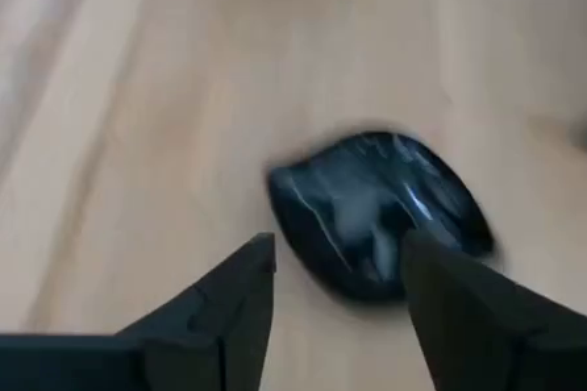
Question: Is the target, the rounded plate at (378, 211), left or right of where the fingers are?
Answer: Right

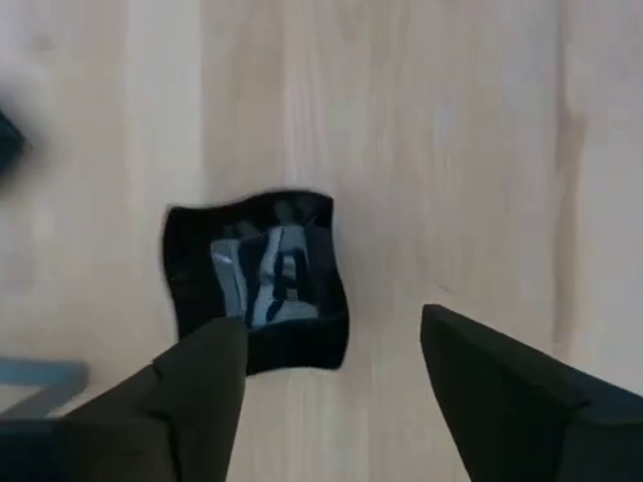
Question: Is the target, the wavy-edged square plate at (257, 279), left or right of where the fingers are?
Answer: Left

